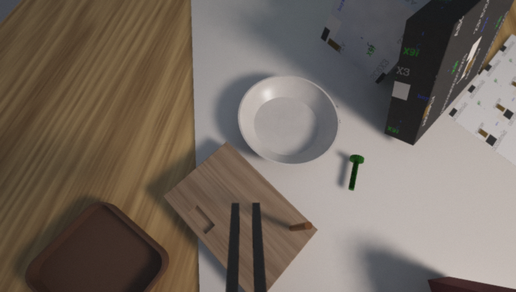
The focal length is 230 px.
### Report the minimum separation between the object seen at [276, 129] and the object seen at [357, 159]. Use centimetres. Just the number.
2.5

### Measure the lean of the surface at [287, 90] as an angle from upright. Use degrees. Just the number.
49

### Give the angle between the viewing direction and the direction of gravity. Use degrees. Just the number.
22

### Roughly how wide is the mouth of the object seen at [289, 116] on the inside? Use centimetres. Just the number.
10.6

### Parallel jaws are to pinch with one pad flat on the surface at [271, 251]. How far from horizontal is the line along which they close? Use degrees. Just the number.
90

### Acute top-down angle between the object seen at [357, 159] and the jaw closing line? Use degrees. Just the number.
69

